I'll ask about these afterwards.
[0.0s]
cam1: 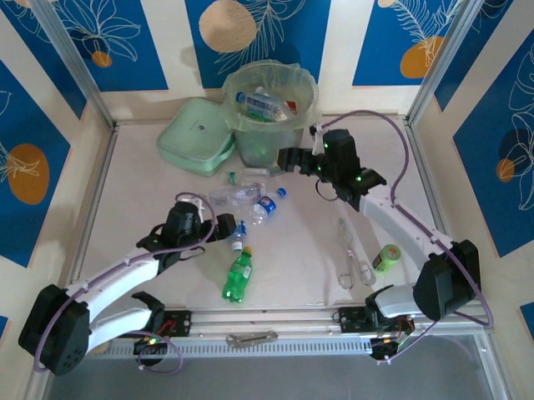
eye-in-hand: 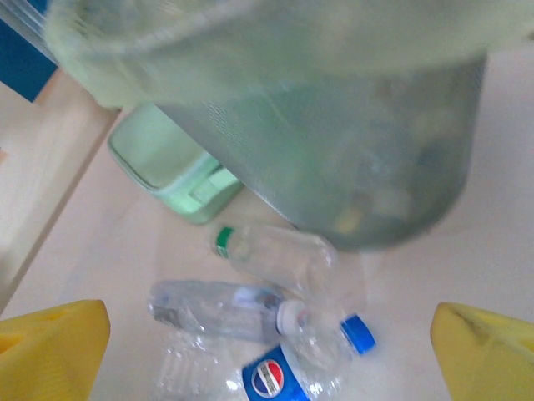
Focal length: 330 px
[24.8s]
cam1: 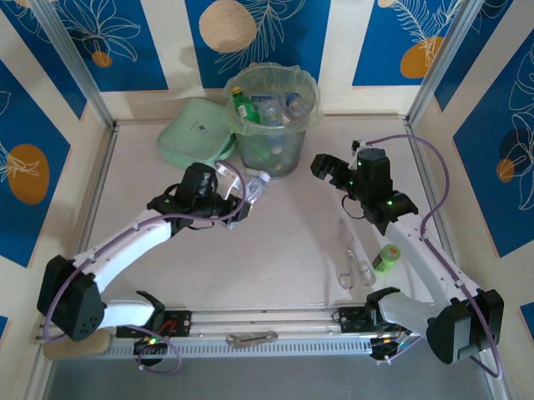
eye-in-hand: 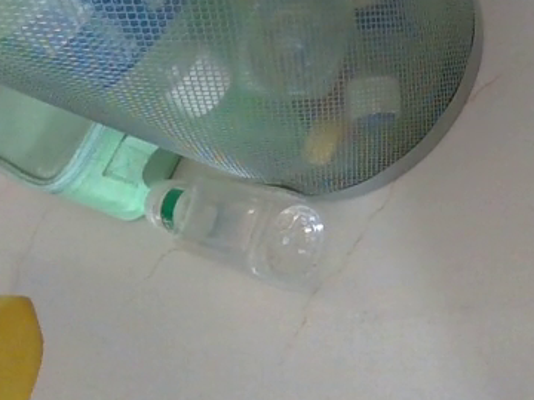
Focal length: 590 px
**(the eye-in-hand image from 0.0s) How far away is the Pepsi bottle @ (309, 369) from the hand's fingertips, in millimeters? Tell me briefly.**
200 mm.

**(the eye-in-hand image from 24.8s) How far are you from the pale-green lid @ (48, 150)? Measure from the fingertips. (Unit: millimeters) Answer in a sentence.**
I estimate 444 mm.

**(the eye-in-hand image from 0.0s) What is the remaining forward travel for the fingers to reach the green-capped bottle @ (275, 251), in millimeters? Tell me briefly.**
Around 196 mm forward.

